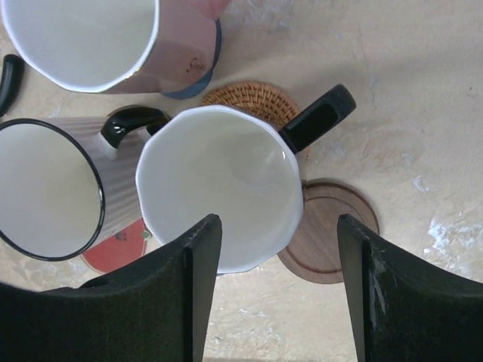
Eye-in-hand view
Which way is the white mug seen at x=55, y=187 from the fingertips, left or right, and how far?

That's 154 mm left.

How much do the fingers need to go left or right to get in line with the cork coaster seen at x=308, y=256?

Best guess: 24 mm right.

Would moving the gripper 30 mm in its pointing direction leave it still before the white mug seen at x=55, y=187? Return a boolean.

True

How far forward is the cork coaster seen at x=308, y=256, measured from the fingertips along where the gripper points?

That'd be 48 mm.

